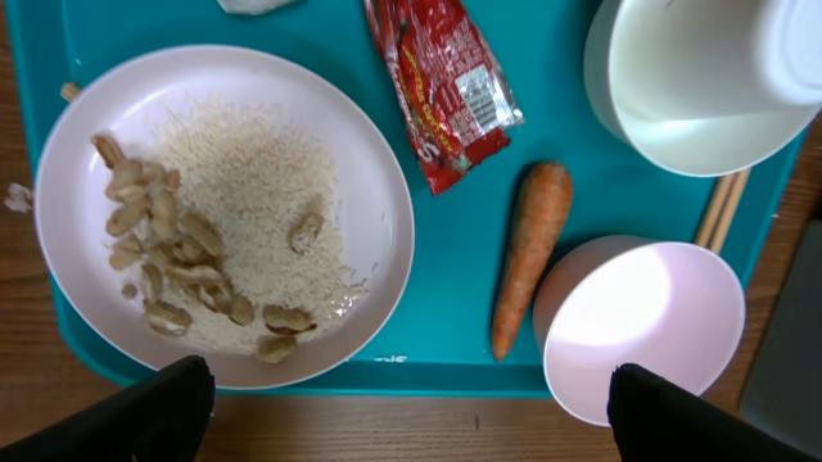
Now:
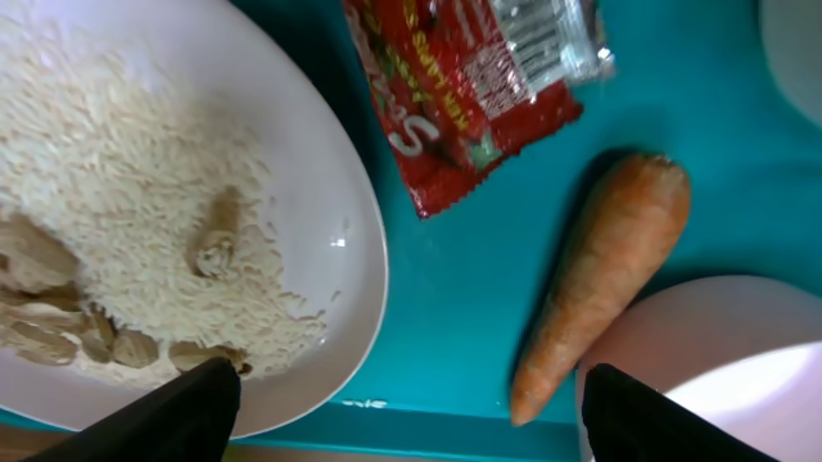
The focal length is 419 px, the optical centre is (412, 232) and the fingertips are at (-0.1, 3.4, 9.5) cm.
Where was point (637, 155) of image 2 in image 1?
[542, 163]
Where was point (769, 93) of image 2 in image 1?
[602, 130]
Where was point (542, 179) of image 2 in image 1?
[494, 181]
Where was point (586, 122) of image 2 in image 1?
[513, 147]
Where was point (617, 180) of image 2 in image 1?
[533, 174]
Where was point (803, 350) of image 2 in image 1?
[655, 258]
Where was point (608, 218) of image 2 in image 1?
[531, 195]
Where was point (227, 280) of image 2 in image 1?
[309, 255]
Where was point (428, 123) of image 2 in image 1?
[434, 147]
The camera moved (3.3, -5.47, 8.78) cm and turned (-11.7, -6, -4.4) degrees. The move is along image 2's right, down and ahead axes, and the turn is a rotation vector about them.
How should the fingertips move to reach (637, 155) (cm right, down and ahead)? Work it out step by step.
Match in image 1: (542, 163)
Lens distortion: small
Corrected for the turn = (542, 163) rotated by (11.7, 6, 4.4) degrees = (610, 79)
Disparity in y = 79 - 155 = -76 px
Pixels from centre = 79 - 232 = -153 px
Depth = (focal length * move down - pixels from centre * move ahead) / disparity = (419 * (-5.47) - (-153) * 8.78) / (-76) = (-2291.93 - (-1343.34)) / (-76) = -948.59 / (-76) = 12.5 cm
Right of the camera = (x - centre x) * depth / focal length = (637 - 412) * 12.5 / 419 = 6.7 cm
Down from the camera = (y - centre y) * depth / focal length = (155 - 232) * 12.5 / 419 = -2.3 cm
Offset = (right, down, depth) - fingertips = (6.7, -2.3, 12.5) - (-0.1, 3.4, 9.5) = (6.8, -5.7, 3.0) cm
If I closed now, would that point be between the fingertips? no
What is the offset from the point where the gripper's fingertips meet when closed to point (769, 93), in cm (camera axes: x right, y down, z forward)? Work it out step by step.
Match in image 1: (602, 130)
Lens distortion: small
Corrected for the turn = (602, 130) rotated by (11.7, 6, 4.4) degrees = (687, 43)
Disparity in x = 687 - 769 = -82 px
Pixels from centre = 687 - 412 = 275 px
Depth = (focal length * move right - pixels from centre * move ahead) / disparity = (419 * 3.3 - 275 * 8.78) / (-82) = (1382.7 - 2414.5) / (-82) = -1031.8 / (-82) = 12.6 cm
Right of the camera: about 10.9 cm
Down from the camera: about -4.3 cm
Offset = (right, down, depth) - fingertips = (10.9, -4.3, 12.6) - (-0.1, 3.4, 9.5) = (11.0, -7.7, 3.1) cm
If I closed now, would that point be between the fingertips? no
